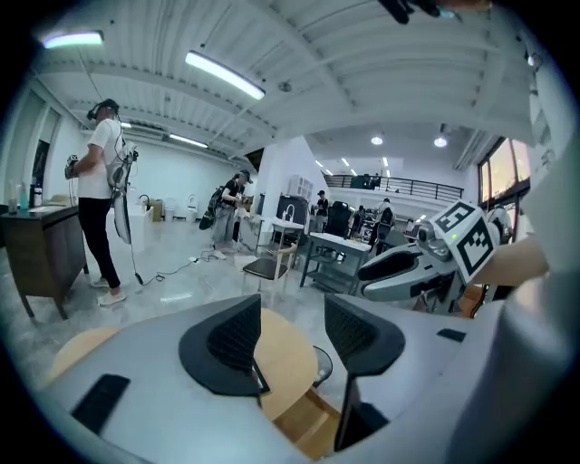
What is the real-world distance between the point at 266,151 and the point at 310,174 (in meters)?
1.869

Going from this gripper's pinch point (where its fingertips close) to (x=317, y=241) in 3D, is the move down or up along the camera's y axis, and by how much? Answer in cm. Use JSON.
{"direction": "down", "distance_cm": 9.4}

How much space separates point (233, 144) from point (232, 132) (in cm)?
52.8

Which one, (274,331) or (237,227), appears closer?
(274,331)

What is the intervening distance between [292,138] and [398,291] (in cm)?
329.4

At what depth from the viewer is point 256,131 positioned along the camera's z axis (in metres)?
2.990

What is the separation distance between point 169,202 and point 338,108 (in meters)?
5.449

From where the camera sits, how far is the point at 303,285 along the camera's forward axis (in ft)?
6.072

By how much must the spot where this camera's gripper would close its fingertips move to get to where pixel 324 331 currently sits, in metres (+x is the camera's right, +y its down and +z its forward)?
(0.287, 0.899, 0.977)

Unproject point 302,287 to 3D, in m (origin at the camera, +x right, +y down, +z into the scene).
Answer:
(0.126, 0.824, 1.844)

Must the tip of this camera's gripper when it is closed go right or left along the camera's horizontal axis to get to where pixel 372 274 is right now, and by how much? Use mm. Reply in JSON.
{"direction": "right", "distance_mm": 122}

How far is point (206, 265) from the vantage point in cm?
175.5

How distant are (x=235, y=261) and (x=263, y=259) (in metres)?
0.819

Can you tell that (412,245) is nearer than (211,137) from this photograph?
Yes

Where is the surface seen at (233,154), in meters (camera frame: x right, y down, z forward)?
(-2.144, -2.702, 4.276)

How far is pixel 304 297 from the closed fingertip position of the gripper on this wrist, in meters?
1.690

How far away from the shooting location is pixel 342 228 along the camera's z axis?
108.68 inches

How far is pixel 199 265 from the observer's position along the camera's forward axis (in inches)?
67.05

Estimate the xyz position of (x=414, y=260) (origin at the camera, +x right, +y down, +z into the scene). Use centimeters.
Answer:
(17.6, 4.5, 15.7)

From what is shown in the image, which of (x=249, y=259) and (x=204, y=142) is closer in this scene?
(x=249, y=259)

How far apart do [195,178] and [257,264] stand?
4861mm

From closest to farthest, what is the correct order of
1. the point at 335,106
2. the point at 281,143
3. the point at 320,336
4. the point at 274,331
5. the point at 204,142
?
the point at 274,331
the point at 320,336
the point at 335,106
the point at 281,143
the point at 204,142

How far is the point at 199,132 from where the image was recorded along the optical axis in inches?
110.08

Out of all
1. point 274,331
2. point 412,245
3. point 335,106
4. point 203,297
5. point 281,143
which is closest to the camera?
point 412,245

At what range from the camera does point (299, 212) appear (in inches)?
108.58

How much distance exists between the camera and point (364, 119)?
5.207ft

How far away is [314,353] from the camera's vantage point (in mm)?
443
